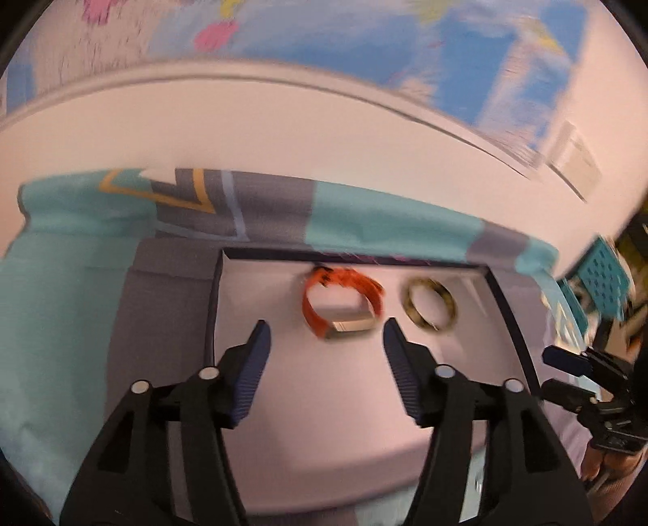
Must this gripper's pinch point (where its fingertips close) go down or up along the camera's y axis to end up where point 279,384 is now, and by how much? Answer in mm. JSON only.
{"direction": "down", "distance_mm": 48}

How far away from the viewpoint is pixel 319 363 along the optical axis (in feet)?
0.549

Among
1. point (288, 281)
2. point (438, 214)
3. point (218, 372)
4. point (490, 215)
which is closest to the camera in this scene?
point (218, 372)

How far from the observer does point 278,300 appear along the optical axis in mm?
191

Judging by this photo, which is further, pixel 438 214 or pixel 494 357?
pixel 438 214

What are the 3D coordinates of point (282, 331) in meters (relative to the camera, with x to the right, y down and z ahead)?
(-0.032, 0.052, 0.176)

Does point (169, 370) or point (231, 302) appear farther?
point (231, 302)

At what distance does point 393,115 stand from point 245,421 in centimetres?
27.5

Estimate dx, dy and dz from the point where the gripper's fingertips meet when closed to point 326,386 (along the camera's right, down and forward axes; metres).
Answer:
(0.001, 0.052, 0.027)

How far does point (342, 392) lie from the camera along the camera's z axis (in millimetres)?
157

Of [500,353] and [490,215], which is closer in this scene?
[500,353]

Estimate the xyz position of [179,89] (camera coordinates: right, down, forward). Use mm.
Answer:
(-127, -148, 149)

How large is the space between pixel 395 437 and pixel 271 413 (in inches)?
3.53

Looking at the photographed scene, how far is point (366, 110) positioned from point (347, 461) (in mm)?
280

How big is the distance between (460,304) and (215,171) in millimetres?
289

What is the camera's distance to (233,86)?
0.528 feet

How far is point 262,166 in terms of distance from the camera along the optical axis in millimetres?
225

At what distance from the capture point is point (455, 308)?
0.741 ft

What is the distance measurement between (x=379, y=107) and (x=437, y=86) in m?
0.065

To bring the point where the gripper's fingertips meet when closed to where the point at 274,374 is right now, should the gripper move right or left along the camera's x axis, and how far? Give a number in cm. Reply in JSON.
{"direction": "left", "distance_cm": 3.5}

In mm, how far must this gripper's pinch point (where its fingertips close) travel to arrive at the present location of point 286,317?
62

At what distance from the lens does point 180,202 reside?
21.2 centimetres

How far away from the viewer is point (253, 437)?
0.121 metres

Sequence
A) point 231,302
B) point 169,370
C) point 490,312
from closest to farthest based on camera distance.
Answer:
point 169,370
point 231,302
point 490,312

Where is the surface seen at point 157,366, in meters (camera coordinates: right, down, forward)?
(-0.114, 0.072, 0.130)

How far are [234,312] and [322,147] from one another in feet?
0.545

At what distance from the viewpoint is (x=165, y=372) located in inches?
5.09
